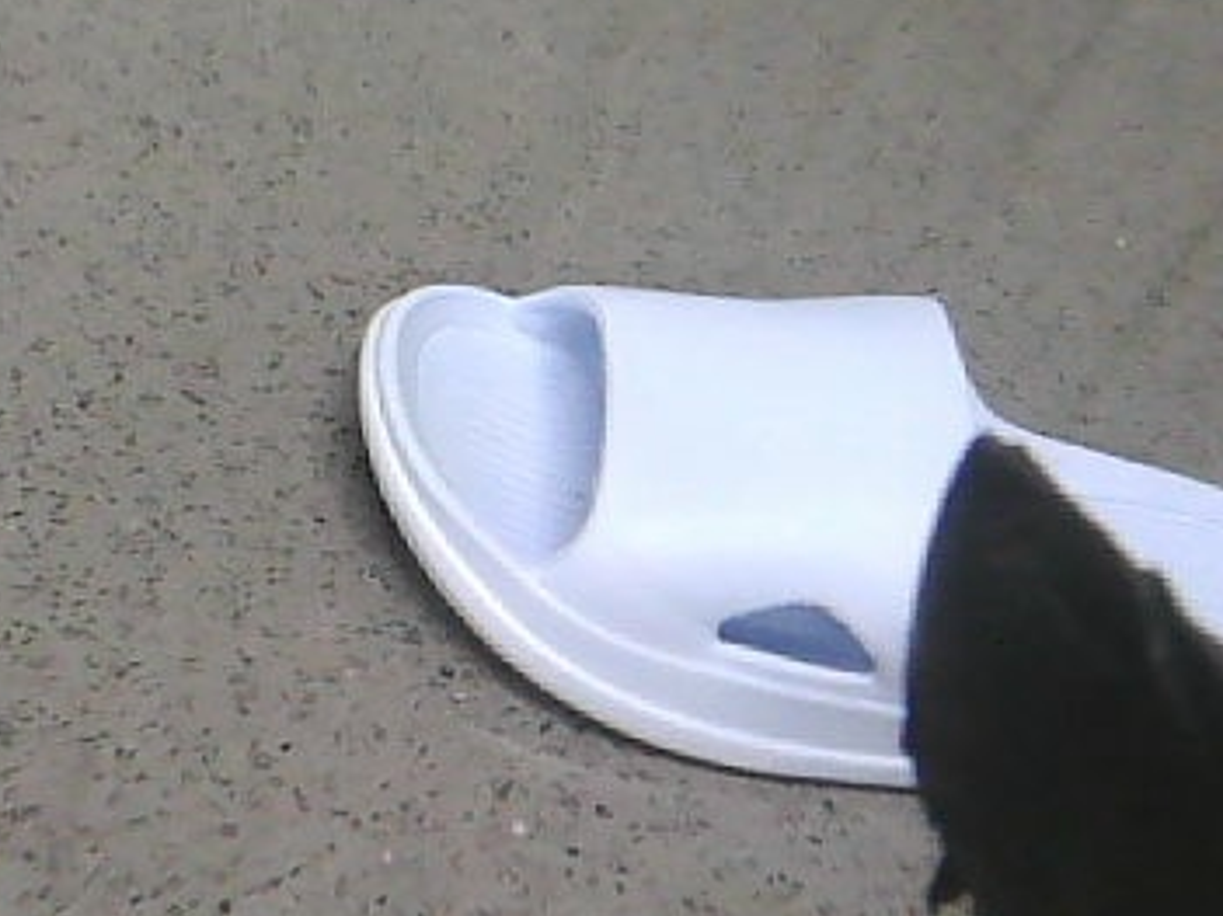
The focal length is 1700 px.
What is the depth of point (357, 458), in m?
0.374
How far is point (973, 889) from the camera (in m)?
0.095
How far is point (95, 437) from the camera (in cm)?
35.9
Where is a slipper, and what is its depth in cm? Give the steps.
Location: (663, 492)
Opposite edges: (877, 781), (893, 297)
Apparent size = √((893 − 877)² + (781 − 297)²) = 484 px
True size ≈ 9.9 cm
Depth = focal length × true size / apparent size = 1700 × 9.9 / 484 = 34.8 cm
